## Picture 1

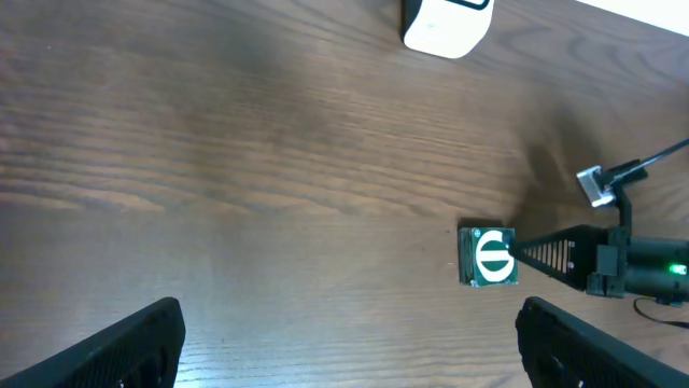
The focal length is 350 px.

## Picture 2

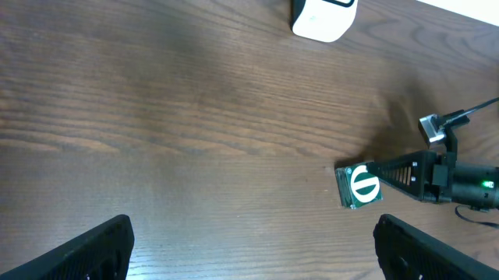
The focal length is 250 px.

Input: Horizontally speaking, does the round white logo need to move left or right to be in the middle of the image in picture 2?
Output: left
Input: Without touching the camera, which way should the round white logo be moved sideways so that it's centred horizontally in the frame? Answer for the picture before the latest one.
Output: left
